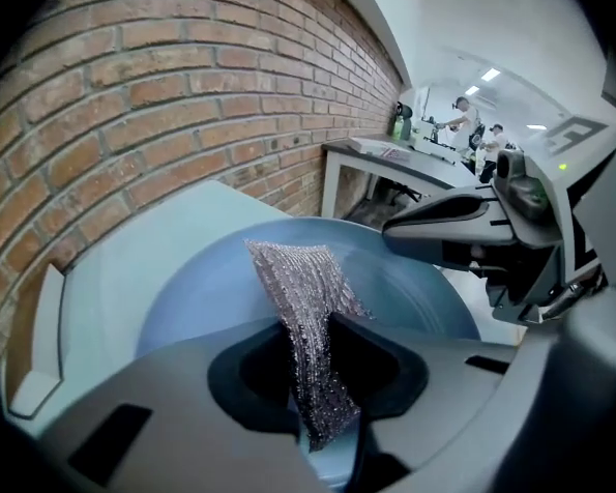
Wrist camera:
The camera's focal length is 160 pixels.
What is the distance between the camera and point (x=183, y=292) in cm? Approximately 10.8 cm
Is the distance from the camera to point (x=216, y=216) greater than the distance to point (x=235, y=195)? Answer yes or no. No
Camera-to-point (x=431, y=144) range in cm? Approximately 76.0 cm
I want to know how far point (x=169, y=272) is from point (x=216, y=216). (in cm) Approximately 11.3 cm
